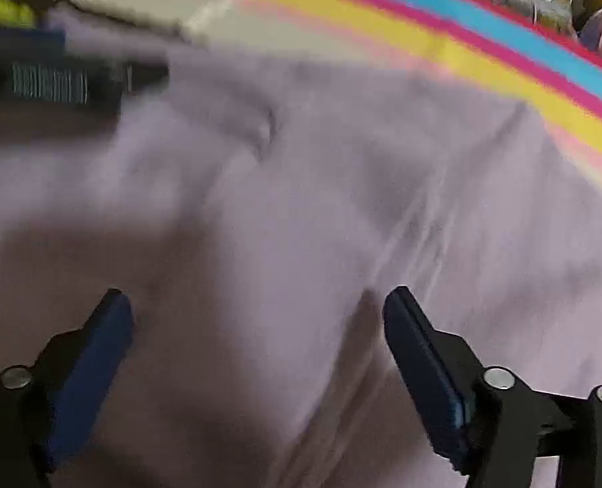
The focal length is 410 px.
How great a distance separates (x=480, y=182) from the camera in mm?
188

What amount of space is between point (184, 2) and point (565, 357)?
0.354 meters

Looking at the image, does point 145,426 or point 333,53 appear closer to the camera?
point 145,426

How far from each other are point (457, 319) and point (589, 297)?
0.075m

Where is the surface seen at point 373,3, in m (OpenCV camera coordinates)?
(0.067, -0.201, 0.307)

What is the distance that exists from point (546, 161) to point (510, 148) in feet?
0.076

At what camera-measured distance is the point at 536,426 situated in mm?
61

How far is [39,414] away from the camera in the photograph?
63 mm

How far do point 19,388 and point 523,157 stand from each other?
8.67 inches

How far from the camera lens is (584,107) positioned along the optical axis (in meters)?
0.252

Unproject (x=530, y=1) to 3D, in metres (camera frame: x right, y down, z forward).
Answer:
(0.640, -0.614, 0.846)

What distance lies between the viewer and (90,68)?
0.413 feet

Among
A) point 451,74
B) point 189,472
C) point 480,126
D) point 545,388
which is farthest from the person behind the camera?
point 451,74

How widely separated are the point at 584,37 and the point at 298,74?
45.41 inches

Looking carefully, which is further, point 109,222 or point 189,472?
point 109,222

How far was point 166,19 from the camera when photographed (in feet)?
0.894

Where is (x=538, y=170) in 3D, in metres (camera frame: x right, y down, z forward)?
(0.124, -0.034, 0.187)

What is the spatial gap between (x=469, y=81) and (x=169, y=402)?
0.848 ft

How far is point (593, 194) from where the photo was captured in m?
0.194

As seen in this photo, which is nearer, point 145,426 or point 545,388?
point 145,426

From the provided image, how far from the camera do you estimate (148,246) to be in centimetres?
14.7

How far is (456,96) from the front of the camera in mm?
197

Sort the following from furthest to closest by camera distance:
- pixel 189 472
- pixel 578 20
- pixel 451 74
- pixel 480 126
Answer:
pixel 578 20 → pixel 451 74 → pixel 480 126 → pixel 189 472
